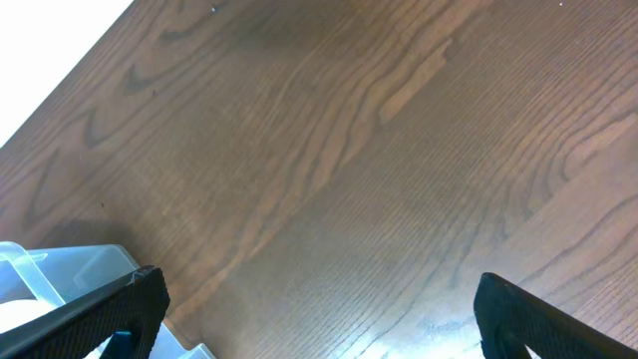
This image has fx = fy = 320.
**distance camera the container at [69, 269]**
About 0.329 m.

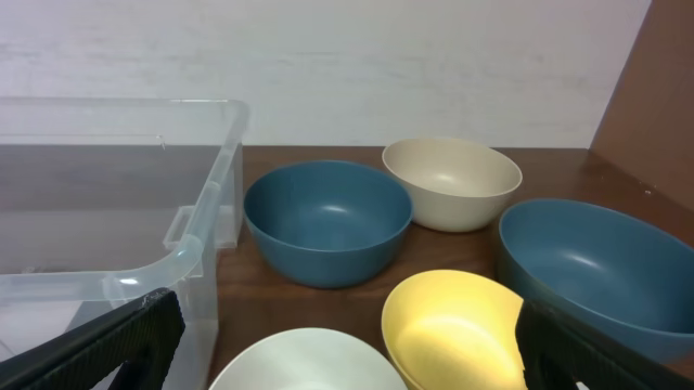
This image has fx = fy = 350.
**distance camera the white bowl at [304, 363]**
About 0.236 m.

